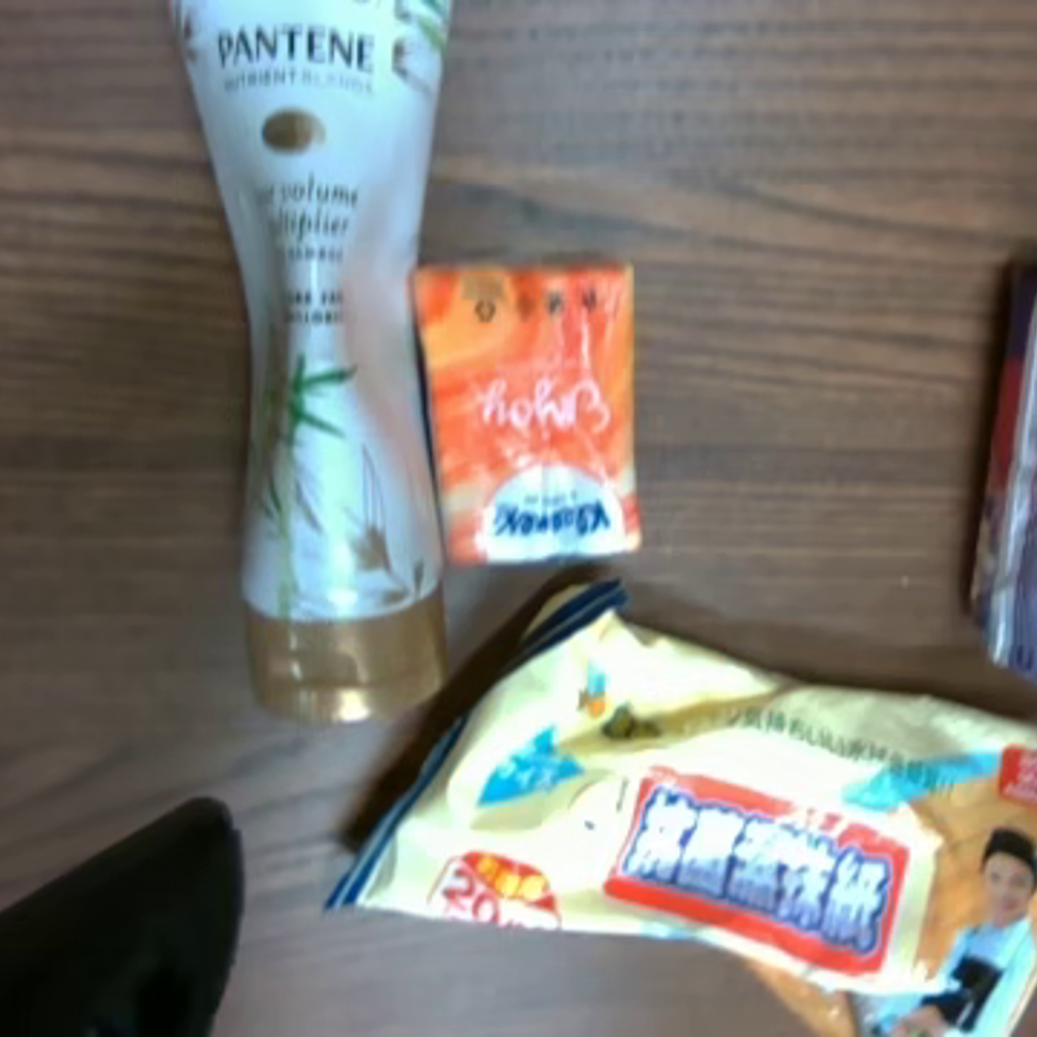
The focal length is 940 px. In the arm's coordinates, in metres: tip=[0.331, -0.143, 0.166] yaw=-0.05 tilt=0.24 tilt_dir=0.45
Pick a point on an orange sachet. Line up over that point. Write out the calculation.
Orange sachet: at (534, 410)
Where the gripper would land: (506, 461)
Offset right in the image: about 0.006 m
Offset up in the image: about 0.012 m
Image right, in the arm's axes = (cos(yaw), sin(yaw)) = (cos(-0.05), sin(-0.05)) = (0.999, -0.050)
Image up, in the arm's axes = (-sin(yaw), cos(yaw)) = (0.050, 0.999)
Move = offset right * image right + offset up * image up = 0.006 * (0.999, -0.050) + 0.012 * (0.050, 0.999) = (0.007, 0.012) m
New position = tip + move = (0.331, -0.143) + (0.007, 0.012) = (0.338, -0.131) m
Distance to move = sqrt(0.007^2 + 0.012^2) = 0.014 m
Lined up before moving (within 0.02 m)? 0.014 < 0.02, so yes
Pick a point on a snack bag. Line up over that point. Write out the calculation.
Snack bag: at (750, 822)
Where the gripper would land: (506, 461)
Offset right in the image: about 0.067 m
Offset up in the image: about -0.111 m
Image right, in the arm's axes = (cos(yaw), sin(yaw)) = (cos(-0.05), sin(-0.05)) = (0.999, -0.050)
Image up, in the arm's axes = (-sin(yaw), cos(yaw)) = (0.050, 0.999)
Move = offset right * image right + offset up * image up = 0.067 * (0.999, -0.050) + (-0.111) * (0.050, 0.999) = (0.061, -0.114) m
New position = tip + move = (0.331, -0.143) + (0.061, -0.114) = (0.392, -0.257) m
Distance to move = sqrt(0.061^2 + (-0.114)^2) = 0.129 m
Lined up before moving (within 0.02 m)? 0.129 >= 0.02, so no
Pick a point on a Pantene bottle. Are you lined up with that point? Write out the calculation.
Pantene bottle: at (324, 378)
Where the gripper would land: (506, 461)
Offset right in the image: about -0.038 m
Offset up in the image: about 0.026 m
Image right, in the arm's axes = (cos(yaw), sin(yaw)) = (cos(-0.05), sin(-0.05)) = (0.999, -0.050)
Image up, in the arm's axes = (-sin(yaw), cos(yaw)) = (0.050, 0.999)
Move = offset right * image right + offset up * image up = -0.038 * (0.999, -0.050) + 0.026 * (0.050, 0.999) = (-0.037, 0.028) m
New position = tip + move = (0.331, -0.143) + (-0.037, 0.028) = (0.294, -0.115) m
Distance to move = sqrt((-0.037)^2 + 0.028^2) = 0.046 m
Lined up (within 0.02 m)? 0.046 >= 0.02, so no
